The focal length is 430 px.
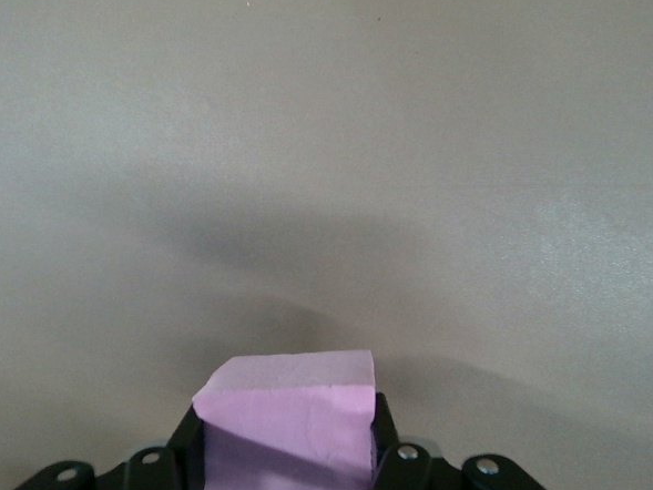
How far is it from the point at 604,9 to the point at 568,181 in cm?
8.8

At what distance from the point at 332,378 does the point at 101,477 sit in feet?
0.230

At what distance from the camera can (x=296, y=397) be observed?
5.20 inches

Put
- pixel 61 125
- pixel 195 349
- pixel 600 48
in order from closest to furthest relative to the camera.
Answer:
1. pixel 600 48
2. pixel 195 349
3. pixel 61 125

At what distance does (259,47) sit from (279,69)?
0.064 feet

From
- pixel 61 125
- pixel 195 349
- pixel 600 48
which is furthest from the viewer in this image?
pixel 61 125

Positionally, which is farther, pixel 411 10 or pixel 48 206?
pixel 48 206

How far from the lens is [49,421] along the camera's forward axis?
0.299m

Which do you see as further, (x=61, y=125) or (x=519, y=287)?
(x=61, y=125)

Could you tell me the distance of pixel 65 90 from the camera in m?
0.293

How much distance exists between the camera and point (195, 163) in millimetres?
272

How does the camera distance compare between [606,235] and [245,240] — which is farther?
[245,240]

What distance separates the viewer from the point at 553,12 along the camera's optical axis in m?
0.227

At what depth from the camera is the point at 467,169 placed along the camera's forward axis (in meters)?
0.237

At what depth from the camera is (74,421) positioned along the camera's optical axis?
0.295m

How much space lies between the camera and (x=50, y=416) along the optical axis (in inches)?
11.77

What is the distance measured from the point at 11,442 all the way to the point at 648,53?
1.543ft

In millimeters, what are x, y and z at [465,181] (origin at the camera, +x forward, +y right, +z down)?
(238, 76, -35)

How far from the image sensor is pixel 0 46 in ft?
0.997

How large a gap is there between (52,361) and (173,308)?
0.106 meters

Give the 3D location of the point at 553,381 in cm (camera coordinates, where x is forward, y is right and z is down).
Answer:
(22.9, 12.2, 7.4)

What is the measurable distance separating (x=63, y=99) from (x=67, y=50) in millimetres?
33

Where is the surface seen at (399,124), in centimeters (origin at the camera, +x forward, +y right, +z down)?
(24.5, 4.1, -6.8)
